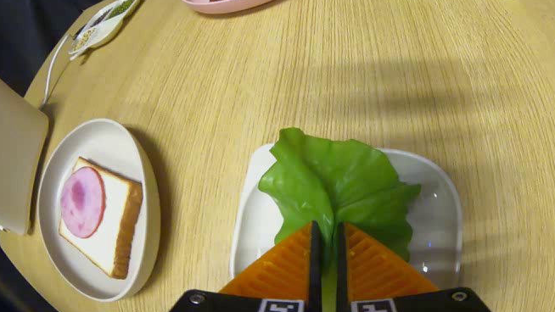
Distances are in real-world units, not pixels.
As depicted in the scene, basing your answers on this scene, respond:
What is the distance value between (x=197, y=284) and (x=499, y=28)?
0.381m

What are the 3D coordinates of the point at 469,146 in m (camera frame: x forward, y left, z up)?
(0.165, -0.136, 0.003)

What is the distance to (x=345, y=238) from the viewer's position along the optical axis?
130 millimetres

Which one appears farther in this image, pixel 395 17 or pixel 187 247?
pixel 395 17

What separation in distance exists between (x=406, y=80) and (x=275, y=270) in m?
0.187

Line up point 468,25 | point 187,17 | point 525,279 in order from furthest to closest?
point 187,17 > point 468,25 > point 525,279

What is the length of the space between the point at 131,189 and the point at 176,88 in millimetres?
130

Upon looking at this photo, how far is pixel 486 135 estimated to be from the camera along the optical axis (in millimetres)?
163

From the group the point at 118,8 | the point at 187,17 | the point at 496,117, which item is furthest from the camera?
the point at 118,8

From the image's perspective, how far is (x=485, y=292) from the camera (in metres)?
0.124

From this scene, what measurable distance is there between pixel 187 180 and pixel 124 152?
0.260 feet

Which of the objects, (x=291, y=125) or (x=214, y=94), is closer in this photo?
(x=291, y=125)

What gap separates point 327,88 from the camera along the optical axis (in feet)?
0.720

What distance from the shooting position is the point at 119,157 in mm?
244

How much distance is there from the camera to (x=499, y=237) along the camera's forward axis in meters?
0.135

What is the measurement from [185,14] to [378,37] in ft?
0.921

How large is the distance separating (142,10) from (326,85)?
1.353ft

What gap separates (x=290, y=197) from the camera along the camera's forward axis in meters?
0.164

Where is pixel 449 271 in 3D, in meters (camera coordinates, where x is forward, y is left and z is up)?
(0.135, -0.099, -0.088)

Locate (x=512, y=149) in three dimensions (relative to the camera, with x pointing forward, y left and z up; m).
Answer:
(0.152, -0.169, -0.002)

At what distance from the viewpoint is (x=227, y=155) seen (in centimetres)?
22.1

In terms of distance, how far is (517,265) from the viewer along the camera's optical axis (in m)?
0.121

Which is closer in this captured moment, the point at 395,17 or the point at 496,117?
the point at 496,117
